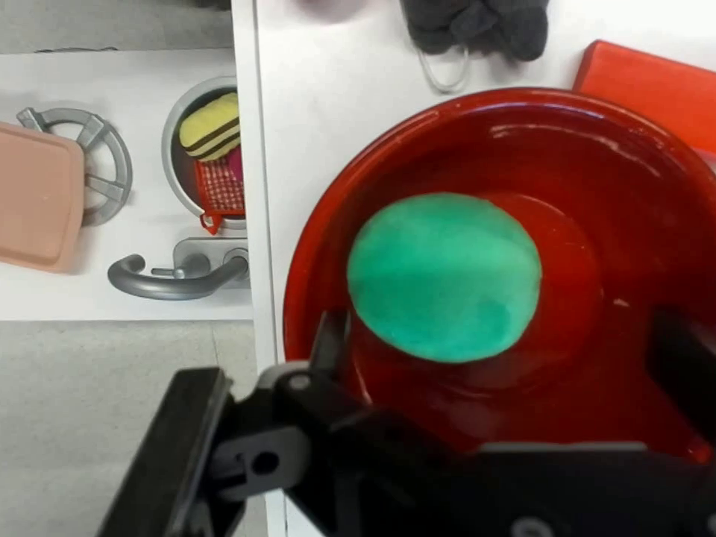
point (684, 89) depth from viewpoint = 198 millimeters
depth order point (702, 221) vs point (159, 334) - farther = Point (159, 334)
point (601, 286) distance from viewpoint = 219 millimeters
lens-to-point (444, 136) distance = 184 millimeters
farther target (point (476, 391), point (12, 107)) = Point (12, 107)
